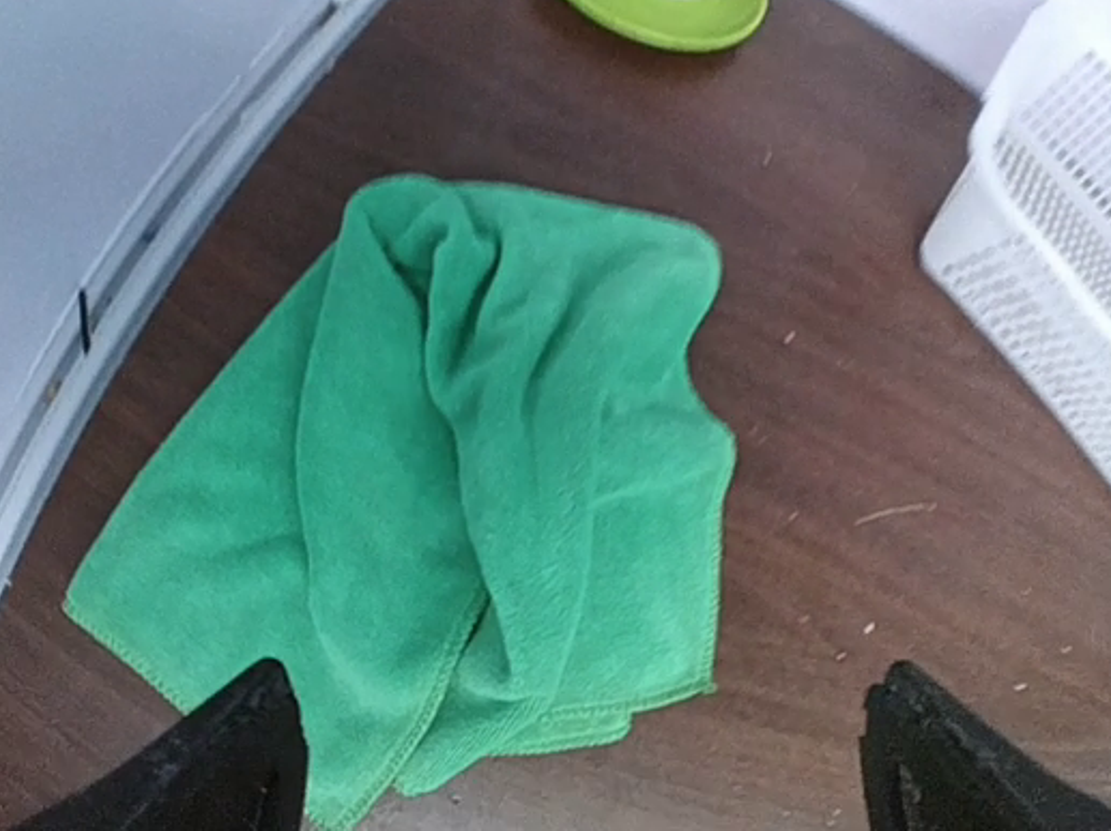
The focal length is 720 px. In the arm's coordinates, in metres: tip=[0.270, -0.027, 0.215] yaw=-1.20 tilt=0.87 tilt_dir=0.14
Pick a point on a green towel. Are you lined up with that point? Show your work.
Green towel: at (441, 492)
Where the gripper would land if lowered straight down: (459, 664)
Gap right in the picture ≈ -0.008 m
Gap up in the picture ≈ 0.068 m
Picture right, in the arm's axes = (cos(yaw), sin(yaw)) = (cos(-1.20), sin(-1.20)) = (0.362, -0.932)
Picture up, in the arm's axes = (-sin(yaw), cos(yaw)) = (0.932, 0.362)
Move = gap right × picture right + gap up × picture up = -0.008 × (0.362, -0.932) + 0.068 × (0.932, 0.362) = (0.060, 0.032) m
New position = tip + move = (0.270, -0.027) + (0.060, 0.032) = (0.330, 0.005) m
Distance to move = √(0.060² + 0.032²) = 0.068 m
Lined up (within 0.02 m)? 0.068 ≥ 0.02, so no
